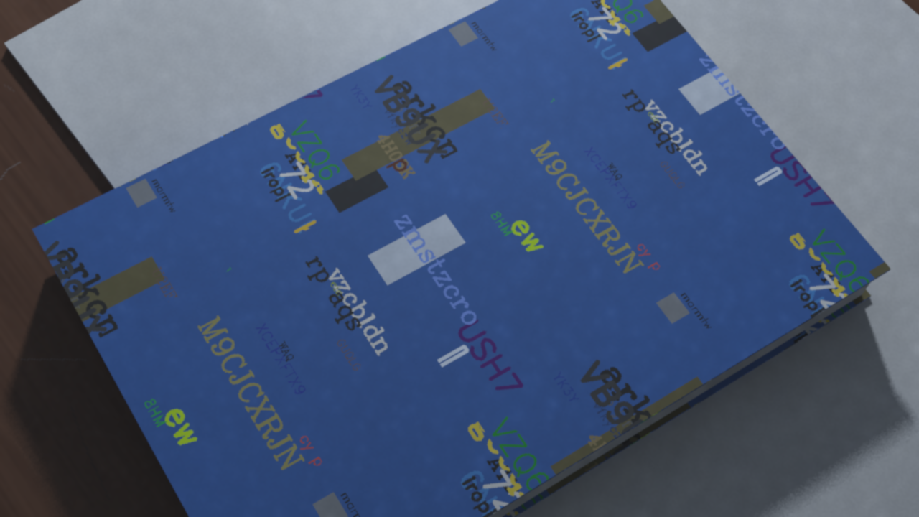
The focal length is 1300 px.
How far into the scene is the surface at (164,32), counting from the camera (millimetres)? Reply in plain English.
The estimated depth of the surface at (164,32) from the camera is 373mm.
How far into the scene is the surface at (236,251), counting from the camera (millimetres)? Reply in plain English.
The estimated depth of the surface at (236,251) from the camera is 323mm.
How far into the scene is the surface at (41,464), counting from the camera (millimetres)? Reply in plain English.
The estimated depth of the surface at (41,464) from the camera is 316mm.
How far into the scene is the surface at (91,256), counting from the camera (millimetres)? Reply in plain English.
The estimated depth of the surface at (91,256) from the camera is 321mm.
How far into the scene is the surface at (72,241), counting from the camera (millimetres)? Reply in plain English.
The estimated depth of the surface at (72,241) from the camera is 323mm.
